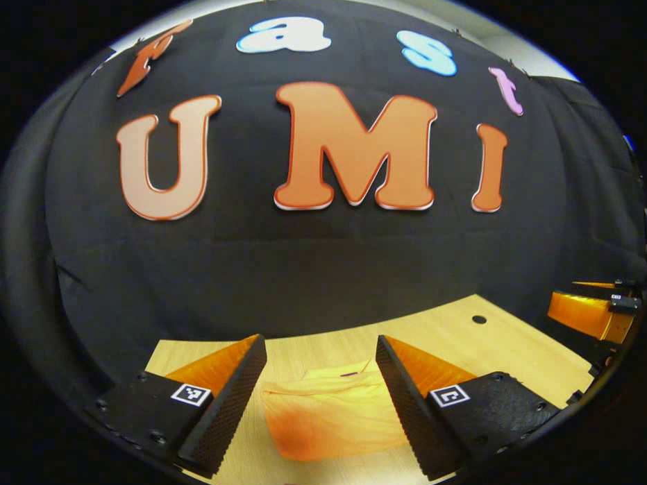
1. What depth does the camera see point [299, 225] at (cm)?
About 40.0 cm.
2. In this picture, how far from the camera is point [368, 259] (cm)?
Depth: 46.5 cm.
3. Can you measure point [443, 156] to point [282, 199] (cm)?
I get 37.6 cm.
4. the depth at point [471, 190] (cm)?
I'd estimate 47.7 cm.
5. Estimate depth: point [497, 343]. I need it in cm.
That's 38.4 cm.
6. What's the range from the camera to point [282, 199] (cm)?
Point [282, 199] sits about 37.0 cm away.
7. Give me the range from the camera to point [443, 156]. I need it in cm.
That's 41.8 cm.
